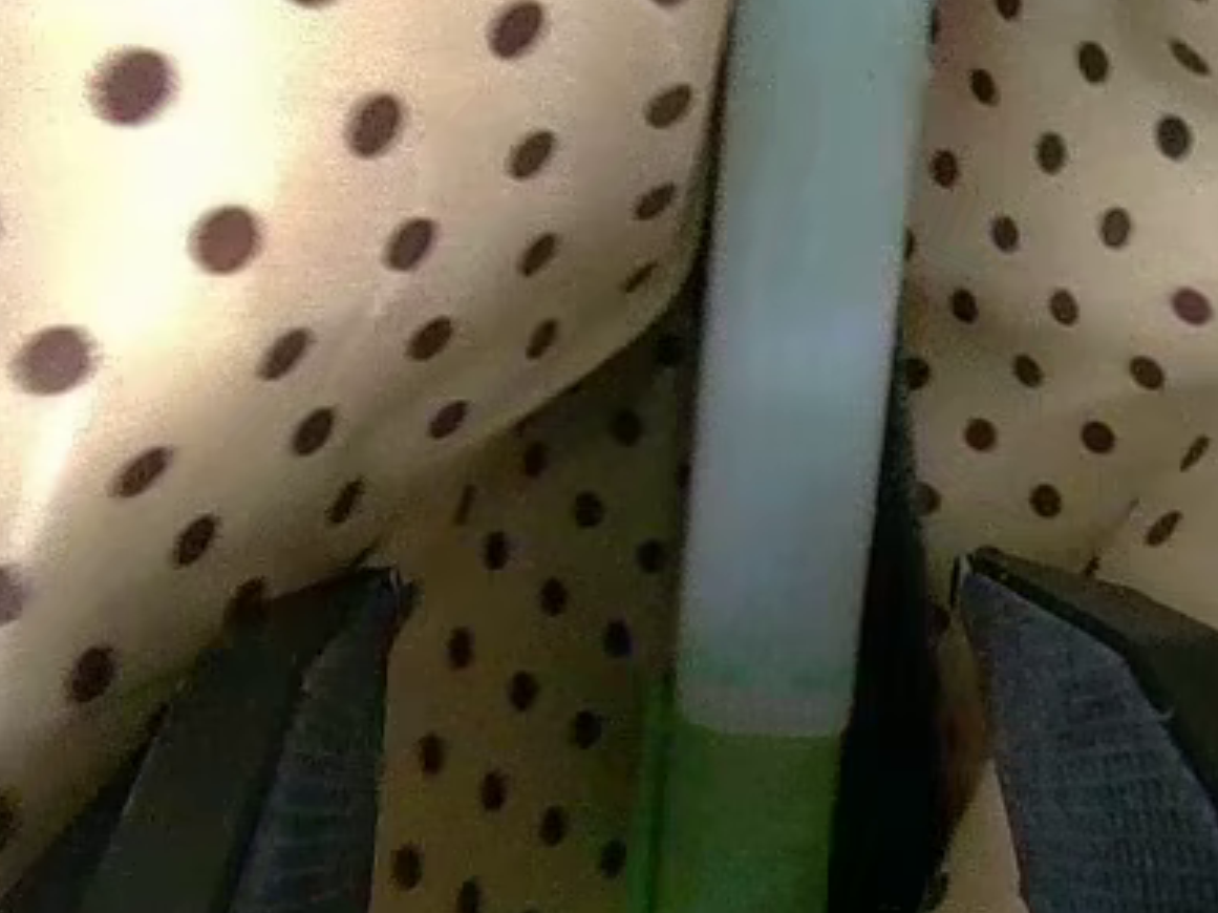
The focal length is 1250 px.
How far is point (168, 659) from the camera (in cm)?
8.3
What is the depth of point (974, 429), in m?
0.12
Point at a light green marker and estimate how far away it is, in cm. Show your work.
Pixel: (769, 467)
Opposite edges: (698, 394), (885, 415)
Size in the image = sqrt((885 - 698)**2 + (415 - 394)**2) = 188 px
Real size ~ 1.7 cm
Depth = focal length * real size / size in the image = 1250 * 1.7 / 188 = 11.3 cm
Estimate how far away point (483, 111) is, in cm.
7.6
